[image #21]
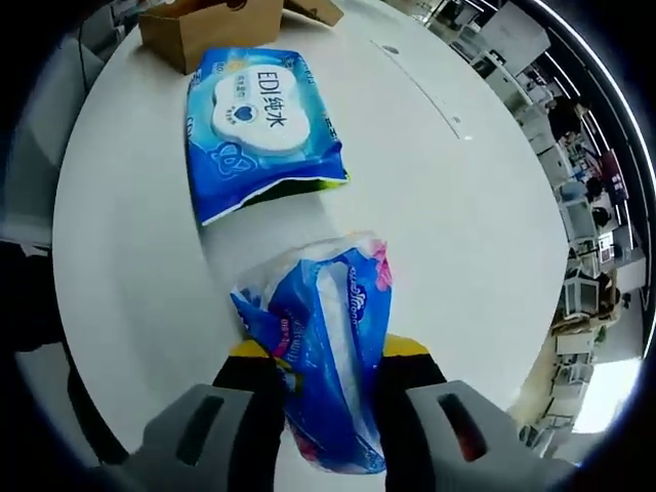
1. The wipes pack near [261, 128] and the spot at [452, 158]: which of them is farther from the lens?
The spot at [452, 158].
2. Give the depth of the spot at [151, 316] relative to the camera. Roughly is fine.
11 cm.
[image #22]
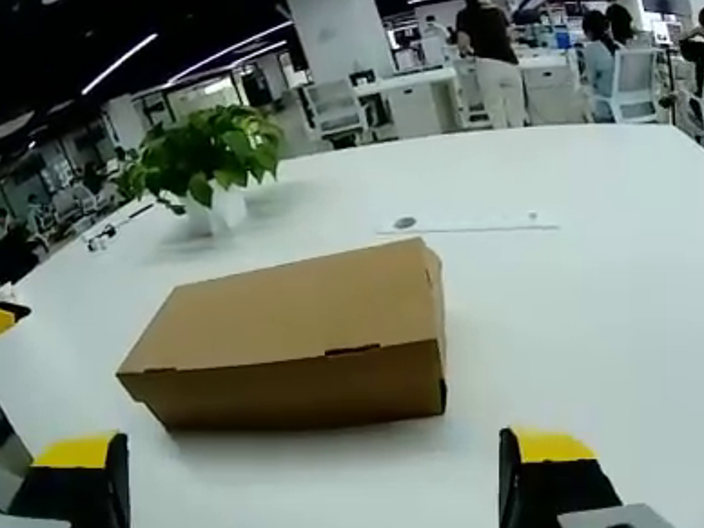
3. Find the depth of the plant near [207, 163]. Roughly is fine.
74 cm.
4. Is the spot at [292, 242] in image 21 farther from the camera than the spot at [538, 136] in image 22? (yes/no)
No.
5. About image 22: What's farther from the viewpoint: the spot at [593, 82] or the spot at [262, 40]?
The spot at [262, 40].
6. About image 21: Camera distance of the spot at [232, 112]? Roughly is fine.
13 cm.
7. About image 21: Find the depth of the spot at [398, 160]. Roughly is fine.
21 cm.
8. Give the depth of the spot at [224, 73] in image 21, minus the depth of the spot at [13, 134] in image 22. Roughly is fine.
-407 cm.
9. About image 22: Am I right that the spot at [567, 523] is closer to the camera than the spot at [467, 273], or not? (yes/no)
Yes.
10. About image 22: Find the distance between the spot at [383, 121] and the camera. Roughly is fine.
350 cm.
